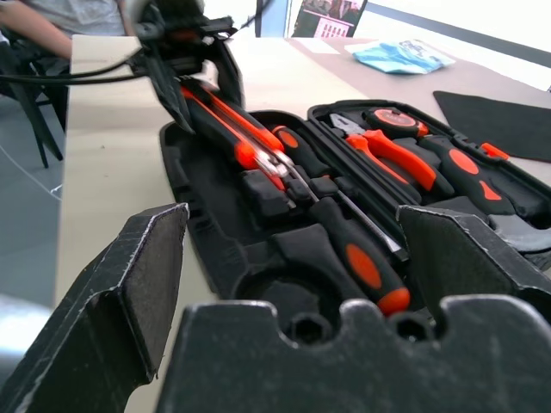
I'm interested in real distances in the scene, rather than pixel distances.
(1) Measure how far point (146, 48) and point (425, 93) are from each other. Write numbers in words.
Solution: Forty-six centimetres
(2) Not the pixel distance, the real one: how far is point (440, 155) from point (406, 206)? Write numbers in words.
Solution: Twenty-five centimetres
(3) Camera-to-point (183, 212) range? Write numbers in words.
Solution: Ten centimetres
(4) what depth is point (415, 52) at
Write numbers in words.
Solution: Sixty-seven centimetres
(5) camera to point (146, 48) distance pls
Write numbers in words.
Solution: Twenty-five centimetres
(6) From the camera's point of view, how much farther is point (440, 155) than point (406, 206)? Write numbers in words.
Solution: Twenty-two centimetres
